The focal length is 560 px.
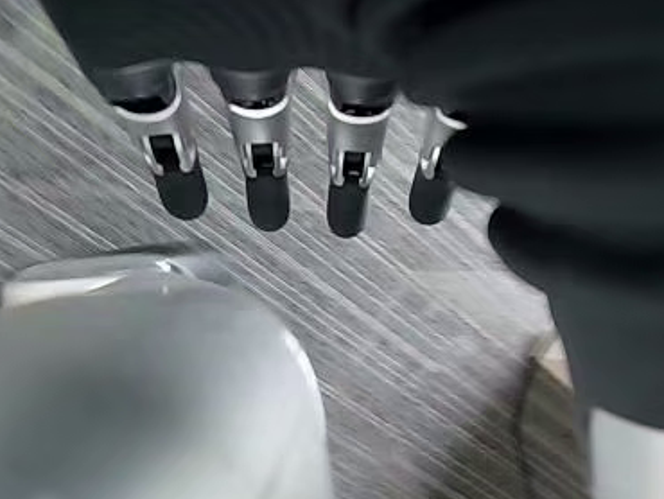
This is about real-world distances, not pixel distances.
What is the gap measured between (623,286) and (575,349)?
1.5cm

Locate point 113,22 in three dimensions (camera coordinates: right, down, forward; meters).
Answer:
(-0.033, -0.034, 0.094)

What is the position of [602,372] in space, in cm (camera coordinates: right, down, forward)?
(3.6, 1.6, 7.1)

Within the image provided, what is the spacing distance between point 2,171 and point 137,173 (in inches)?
4.86

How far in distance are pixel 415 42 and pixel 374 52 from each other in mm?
10

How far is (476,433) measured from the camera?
782 mm

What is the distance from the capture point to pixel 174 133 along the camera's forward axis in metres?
0.157

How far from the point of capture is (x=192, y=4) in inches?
3.43

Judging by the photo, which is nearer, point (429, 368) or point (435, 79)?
point (435, 79)

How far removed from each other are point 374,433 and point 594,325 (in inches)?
27.39

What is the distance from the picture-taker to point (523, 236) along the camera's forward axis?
76mm

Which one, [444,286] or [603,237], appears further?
[444,286]

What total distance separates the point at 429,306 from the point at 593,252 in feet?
2.308

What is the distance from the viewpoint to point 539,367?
82.5 centimetres

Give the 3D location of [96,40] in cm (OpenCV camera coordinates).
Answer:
(-3.8, -3.3, 10.0)

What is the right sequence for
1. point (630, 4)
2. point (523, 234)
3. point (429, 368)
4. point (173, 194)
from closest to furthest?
point (630, 4) < point (523, 234) < point (173, 194) < point (429, 368)

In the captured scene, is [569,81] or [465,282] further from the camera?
[465,282]

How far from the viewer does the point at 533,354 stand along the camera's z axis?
82.0 centimetres

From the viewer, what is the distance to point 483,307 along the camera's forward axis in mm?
788

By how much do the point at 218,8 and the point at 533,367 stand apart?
0.829 metres

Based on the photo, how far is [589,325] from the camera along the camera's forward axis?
0.069m

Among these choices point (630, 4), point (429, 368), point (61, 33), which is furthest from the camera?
point (429, 368)

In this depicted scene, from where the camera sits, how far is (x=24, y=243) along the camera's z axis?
58.7cm
